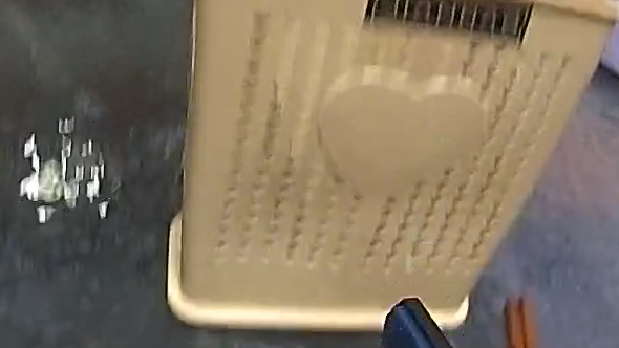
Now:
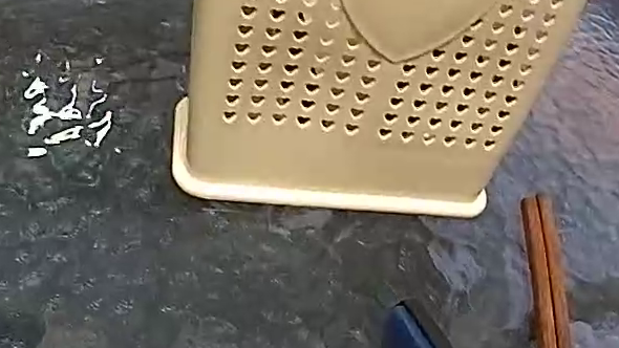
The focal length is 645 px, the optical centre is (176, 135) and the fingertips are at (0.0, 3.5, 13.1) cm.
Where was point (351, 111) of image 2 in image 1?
[336, 245]
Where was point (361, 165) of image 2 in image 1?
[346, 290]
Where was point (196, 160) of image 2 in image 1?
[189, 284]
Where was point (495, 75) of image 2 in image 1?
[475, 205]
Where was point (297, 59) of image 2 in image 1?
[284, 197]
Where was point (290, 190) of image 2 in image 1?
[278, 314]
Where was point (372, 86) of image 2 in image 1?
[356, 222]
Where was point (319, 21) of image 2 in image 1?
[305, 165]
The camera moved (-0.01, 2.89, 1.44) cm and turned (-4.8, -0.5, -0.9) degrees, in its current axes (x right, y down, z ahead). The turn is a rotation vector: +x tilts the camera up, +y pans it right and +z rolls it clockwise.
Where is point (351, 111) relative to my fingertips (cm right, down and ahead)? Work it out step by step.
In image 1: (336, 245)
Lens distortion: small
With the camera's turn undone = (336, 245) rotated by (4.8, 0.5, 0.9) degrees = (339, 193)
Shift in y = 193 - 111 = 82 px
Pixels from centre = 193 - 135 = 58 px
Depth = (focal length · move down - pixels from centre · move ahead) / shift = (645 · 2.89 - 58 · 1.44) / 82 = (1864.05 - 83.52) / 82 = 1780.53 / 82 = 21.7 cm
Right of the camera ≈ 6.1 cm
Down from the camera ≈ -0.8 cm
Offset = (right, down, depth) - fingertips = (6.1, -0.8, 21.7) - (0.0, 3.5, 13.1) = (6.1, -4.3, 8.6) cm
Would the fingertips close on that exact spot? no
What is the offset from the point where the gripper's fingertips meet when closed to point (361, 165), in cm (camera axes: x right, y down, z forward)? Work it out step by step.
In image 1: (346, 290)
Lens distortion: too large to triangulate
Depth ≈ 23.5 cm
Right of the camera ≈ 7.0 cm
Down from the camera ≈ 1.1 cm
Offset = (right, down, depth) - fingertips = (7.0, 1.1, 23.5) - (0.0, 3.5, 13.1) = (7.0, -2.4, 10.4) cm
Would the fingertips close on that exact spot? no
